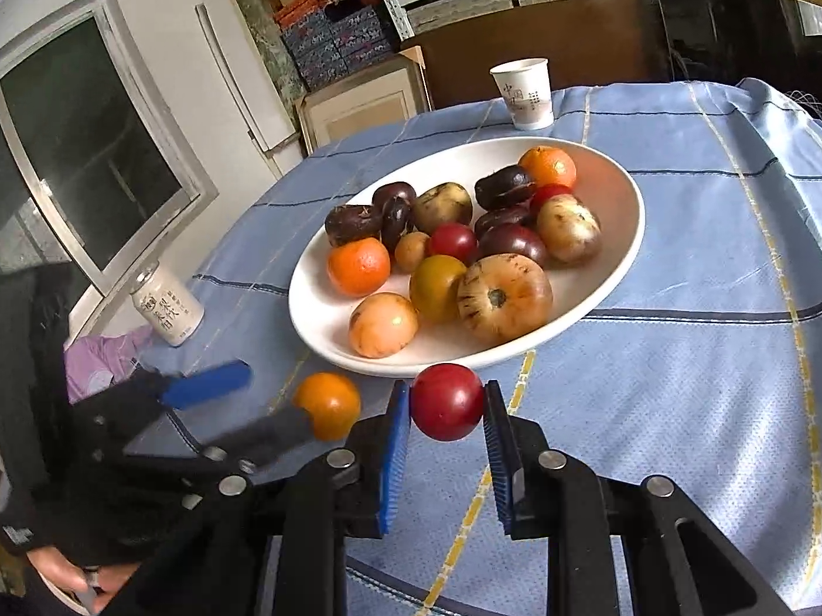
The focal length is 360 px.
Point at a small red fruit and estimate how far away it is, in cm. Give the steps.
Position in the image: (447, 400)
Endpoints: (447, 363), (447, 441)
Size in the image = 441 - 363 = 78 px
Real size ≈ 2.7 cm
Depth = focal length × real size / size in the image = 360 × 2.7 / 78 = 12.5 cm
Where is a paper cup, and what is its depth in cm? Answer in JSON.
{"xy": [525, 92], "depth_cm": 37.2}
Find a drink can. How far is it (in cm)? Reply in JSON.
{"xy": [167, 308], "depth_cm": 31.2}
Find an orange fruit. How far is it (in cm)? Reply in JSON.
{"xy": [328, 405], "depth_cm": 17.7}
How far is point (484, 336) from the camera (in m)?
0.175
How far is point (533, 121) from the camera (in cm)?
40.3
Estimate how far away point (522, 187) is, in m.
0.216
